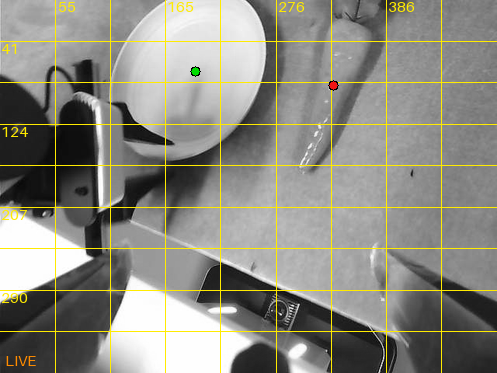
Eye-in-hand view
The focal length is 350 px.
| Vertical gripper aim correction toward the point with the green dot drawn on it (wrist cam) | up |
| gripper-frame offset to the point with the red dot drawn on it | 6.9 centimeters to the right, 4.3 centimeters up, 20.1 centimeters forward |
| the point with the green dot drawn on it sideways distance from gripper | 6.9 centimeters to the left |
